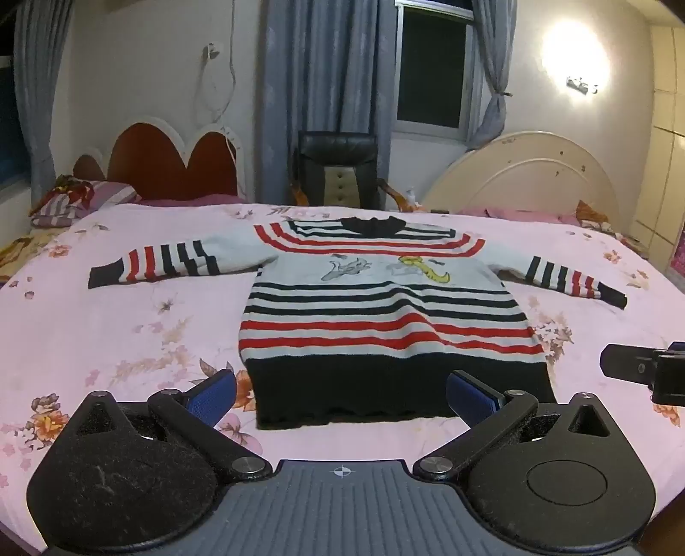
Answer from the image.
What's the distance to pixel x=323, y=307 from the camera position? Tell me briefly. Looks like 476 millimeters.
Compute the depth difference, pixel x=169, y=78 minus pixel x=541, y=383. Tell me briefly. Around 1121 millimeters deeper.
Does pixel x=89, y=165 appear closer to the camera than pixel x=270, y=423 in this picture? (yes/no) No.
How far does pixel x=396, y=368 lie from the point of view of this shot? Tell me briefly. 377 millimeters.
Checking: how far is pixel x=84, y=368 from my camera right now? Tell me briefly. Around 330 millimeters.
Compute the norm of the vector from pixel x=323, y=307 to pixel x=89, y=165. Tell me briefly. It comes to 2309 millimeters.
